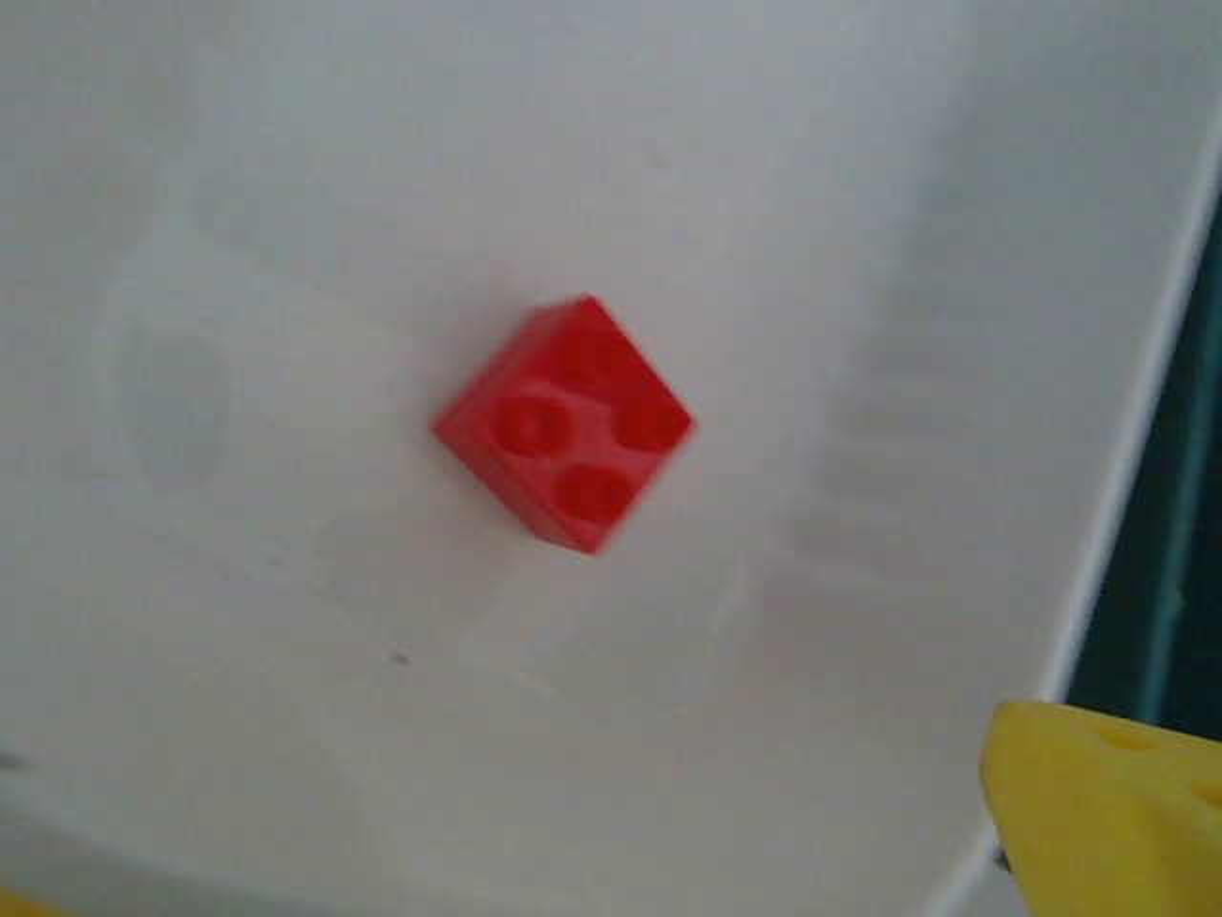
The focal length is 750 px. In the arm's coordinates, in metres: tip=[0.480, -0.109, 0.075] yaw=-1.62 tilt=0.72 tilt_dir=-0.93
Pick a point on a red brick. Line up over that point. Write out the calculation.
Red brick: at (562, 425)
Spot straight below the gripper: (443, 651)
Gap right in the picture: about 0.015 m
Gap up in the picture: about 0.041 m
Picture right, in the arm's axes = (cos(yaw), sin(yaw)) = (cos(-1.62), sin(-1.62)) = (-0.049, -0.999)
Picture up, in the arm's axes = (-sin(yaw), cos(yaw)) = (0.999, -0.049)
Move = gap right * picture right + gap up * picture up = 0.015 * (-0.049, -0.999) + 0.041 * (0.999, -0.049) = (0.040, -0.017) m
Target = tip + move = (0.480, -0.109) + (0.040, -0.017) = (0.520, -0.126) m
Distance to move = sqrt(0.040^2 + (-0.017)^2) = 0.043 m
Already lined up (within 0.02 m)? 0.043 >= 0.02, so no
